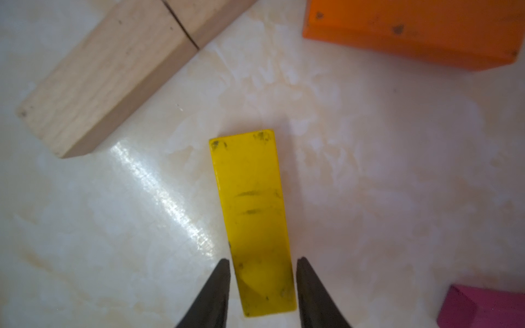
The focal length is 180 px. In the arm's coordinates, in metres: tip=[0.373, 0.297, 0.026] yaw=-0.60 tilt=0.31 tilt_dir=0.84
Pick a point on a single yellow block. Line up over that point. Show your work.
Single yellow block: at (250, 198)
Going straight down, the gripper lands at: (261, 269)
Error right in the image ≈ -0.006 m
Error up in the image ≈ 0.038 m
Image right, in the arm's axes = (cos(yaw), sin(yaw)) = (cos(-0.60), sin(-0.60)) = (0.825, -0.565)
Image up, in the arm's axes = (-sin(yaw), cos(yaw)) = (0.565, 0.825)
Move = error right · image right + error up · image up = -0.006 · (0.825, -0.565) + 0.038 · (0.565, 0.825) = (0.017, 0.035) m
Target = tip + move = (0.373, 0.297) + (0.017, 0.035) = (0.390, 0.332) m
Length of the move = √(0.017² + 0.035²) = 0.039 m
Already lined up (within 0.02 m)? 0.039 ≥ 0.02, so no
